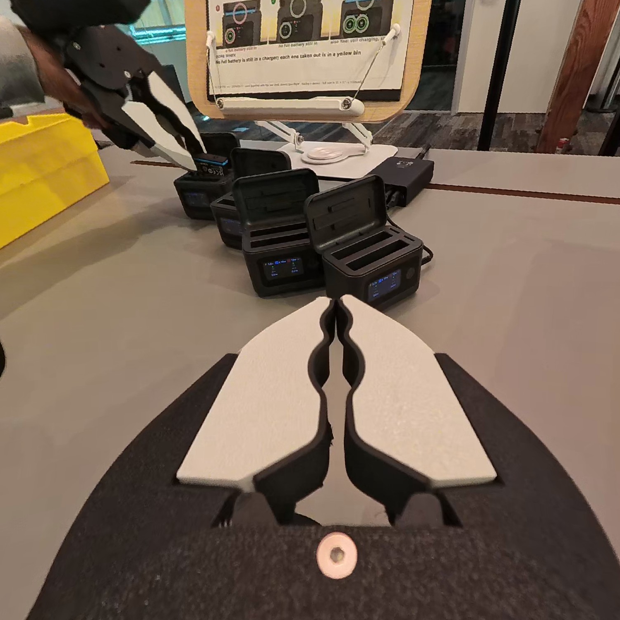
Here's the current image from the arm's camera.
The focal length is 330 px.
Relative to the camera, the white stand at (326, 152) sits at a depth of 58.5 centimetres.
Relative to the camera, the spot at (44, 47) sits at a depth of 34.3 centimetres.
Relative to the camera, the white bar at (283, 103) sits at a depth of 44.2 centimetres.
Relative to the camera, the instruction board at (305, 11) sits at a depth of 42.2 centimetres.
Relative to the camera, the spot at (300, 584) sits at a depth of 4.5 centimetres.
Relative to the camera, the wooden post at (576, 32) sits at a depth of 180.6 centimetres.
